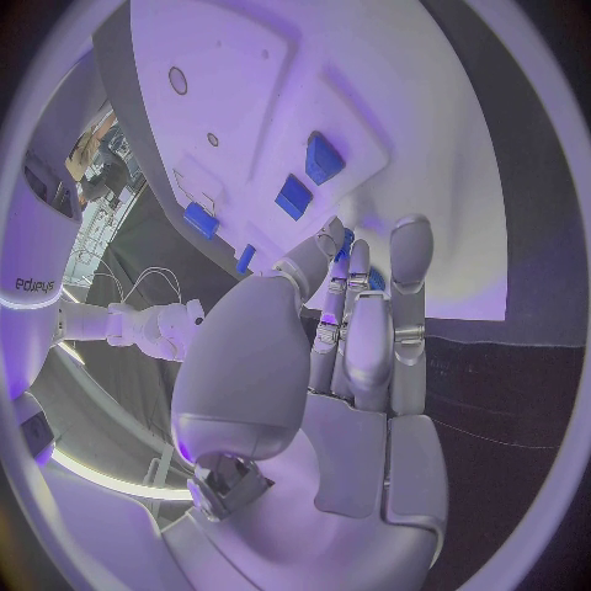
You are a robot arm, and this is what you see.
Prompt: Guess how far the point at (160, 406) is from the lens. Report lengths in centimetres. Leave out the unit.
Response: 88.9

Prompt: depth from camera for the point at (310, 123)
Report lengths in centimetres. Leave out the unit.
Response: 7.5

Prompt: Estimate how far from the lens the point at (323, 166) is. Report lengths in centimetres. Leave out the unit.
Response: 7.8

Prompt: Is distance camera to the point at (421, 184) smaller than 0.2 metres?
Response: Yes.

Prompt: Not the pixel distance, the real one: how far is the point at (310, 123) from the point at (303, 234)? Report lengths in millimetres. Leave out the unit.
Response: 100

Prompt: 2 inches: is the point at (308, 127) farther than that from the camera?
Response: Yes.

